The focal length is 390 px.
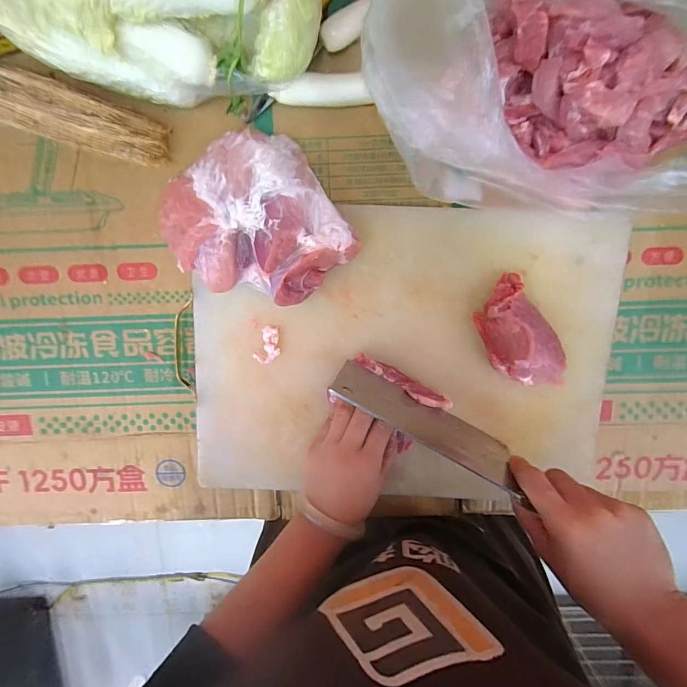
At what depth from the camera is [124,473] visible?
44.8cm

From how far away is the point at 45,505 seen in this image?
45.3 cm

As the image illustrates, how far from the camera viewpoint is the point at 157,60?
1.015 feet

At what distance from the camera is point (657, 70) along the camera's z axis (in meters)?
0.304

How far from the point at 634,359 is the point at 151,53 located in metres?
0.541

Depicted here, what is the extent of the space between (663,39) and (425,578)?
0.446 metres

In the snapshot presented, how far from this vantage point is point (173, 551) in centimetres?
134.7

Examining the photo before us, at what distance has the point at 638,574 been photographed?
268mm

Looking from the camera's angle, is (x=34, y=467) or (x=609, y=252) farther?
(x=34, y=467)

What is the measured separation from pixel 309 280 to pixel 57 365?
0.302 meters

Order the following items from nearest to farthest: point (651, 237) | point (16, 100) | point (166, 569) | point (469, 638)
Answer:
point (469, 638) → point (16, 100) → point (651, 237) → point (166, 569)

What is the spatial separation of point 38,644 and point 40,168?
1742 mm

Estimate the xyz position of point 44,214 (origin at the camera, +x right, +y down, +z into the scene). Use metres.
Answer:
(-0.311, -0.134, 0.401)

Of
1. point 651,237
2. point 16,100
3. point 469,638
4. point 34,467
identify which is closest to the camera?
point 469,638

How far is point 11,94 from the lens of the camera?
0.331 m

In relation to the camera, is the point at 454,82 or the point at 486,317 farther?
the point at 486,317

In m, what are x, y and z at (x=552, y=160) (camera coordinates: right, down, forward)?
(0.185, -0.162, 0.341)

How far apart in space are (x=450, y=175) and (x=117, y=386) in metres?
0.415

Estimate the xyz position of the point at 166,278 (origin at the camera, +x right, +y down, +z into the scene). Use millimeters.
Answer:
(-188, -69, 411)

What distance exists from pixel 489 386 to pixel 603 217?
0.646 ft

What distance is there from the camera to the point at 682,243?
1.298ft

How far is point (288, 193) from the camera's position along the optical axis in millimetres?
337

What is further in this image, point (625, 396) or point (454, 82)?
point (625, 396)
